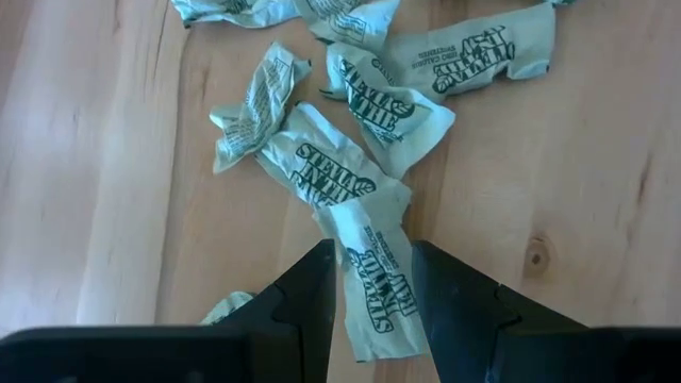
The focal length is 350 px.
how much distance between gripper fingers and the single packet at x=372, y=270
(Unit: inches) It's 0.4 inches.
